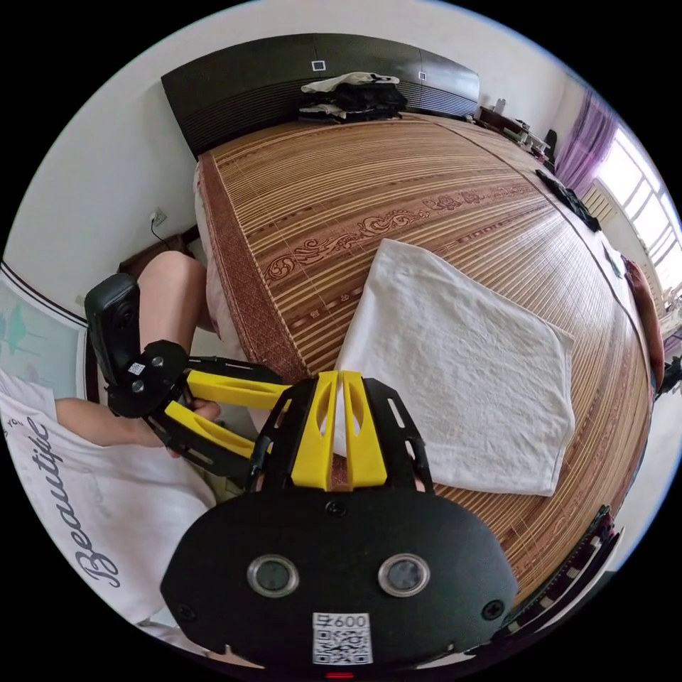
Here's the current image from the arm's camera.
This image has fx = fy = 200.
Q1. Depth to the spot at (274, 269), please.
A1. 315 mm

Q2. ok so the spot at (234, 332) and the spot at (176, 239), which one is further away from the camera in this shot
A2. the spot at (176, 239)

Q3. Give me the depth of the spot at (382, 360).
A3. 265 mm

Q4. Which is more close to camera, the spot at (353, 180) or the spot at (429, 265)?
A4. the spot at (429, 265)

